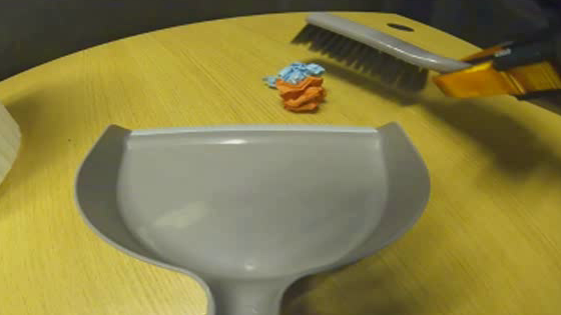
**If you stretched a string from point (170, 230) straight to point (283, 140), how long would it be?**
9.9 centimetres

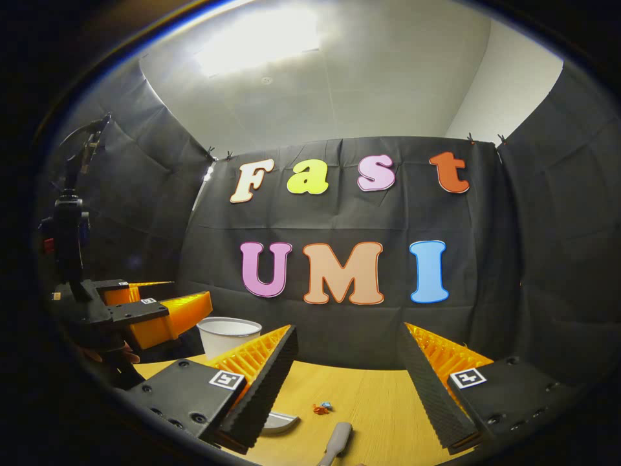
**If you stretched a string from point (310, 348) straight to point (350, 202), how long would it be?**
63.3 centimetres

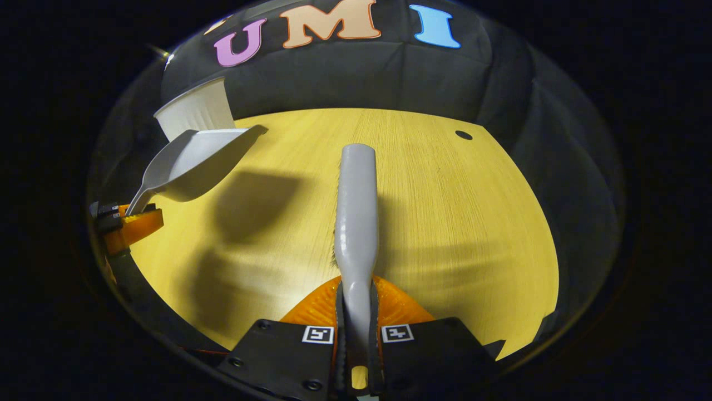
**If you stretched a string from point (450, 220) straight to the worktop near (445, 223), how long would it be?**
1.0 centimetres

